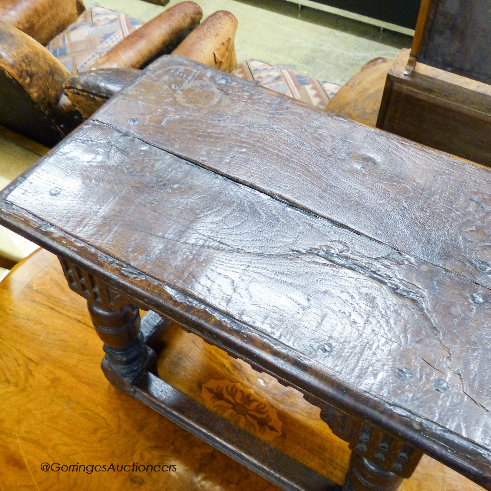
What's the range from the camera to the turned stool leg at <113, 326>? Round it. Approximately 1.05 m
The turned stool leg at <113, 326>: how wide? Round it. Approximately 0.08 m
